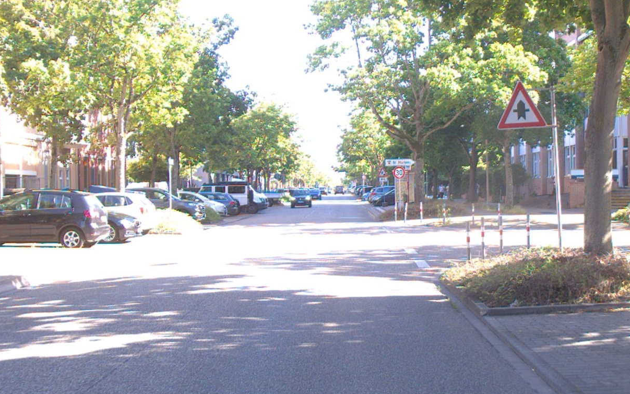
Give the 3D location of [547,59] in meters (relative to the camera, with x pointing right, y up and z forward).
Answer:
(12.03, 6.77, 42.80)

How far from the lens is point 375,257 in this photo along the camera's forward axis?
19019mm

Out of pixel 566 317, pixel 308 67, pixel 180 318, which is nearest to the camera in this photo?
pixel 566 317

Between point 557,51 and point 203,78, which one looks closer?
point 203,78

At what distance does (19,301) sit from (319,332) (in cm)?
596

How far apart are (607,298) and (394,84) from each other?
31.4 m

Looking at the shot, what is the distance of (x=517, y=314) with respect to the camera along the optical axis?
402 inches

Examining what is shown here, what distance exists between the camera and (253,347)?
856 cm

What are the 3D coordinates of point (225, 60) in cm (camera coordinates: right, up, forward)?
(-451, 661, 4337)

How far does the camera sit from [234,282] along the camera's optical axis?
46.8ft

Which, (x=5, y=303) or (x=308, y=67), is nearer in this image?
(x=5, y=303)

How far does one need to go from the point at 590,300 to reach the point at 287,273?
6.73 meters

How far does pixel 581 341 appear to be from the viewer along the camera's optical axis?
322 inches

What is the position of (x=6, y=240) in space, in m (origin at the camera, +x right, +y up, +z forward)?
(-8.39, -1.14, 23.75)

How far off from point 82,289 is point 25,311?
2.68 metres

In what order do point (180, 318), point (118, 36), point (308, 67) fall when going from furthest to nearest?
point (308, 67) → point (118, 36) → point (180, 318)

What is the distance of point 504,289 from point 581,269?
44.0 inches

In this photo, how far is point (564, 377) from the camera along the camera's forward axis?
674cm

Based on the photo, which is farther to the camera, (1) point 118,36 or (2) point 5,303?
(1) point 118,36

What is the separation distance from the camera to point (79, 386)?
22.5ft

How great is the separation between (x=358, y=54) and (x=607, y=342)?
37.8 meters

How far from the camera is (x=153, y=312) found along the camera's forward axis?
1112cm

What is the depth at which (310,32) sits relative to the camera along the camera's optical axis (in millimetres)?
46855
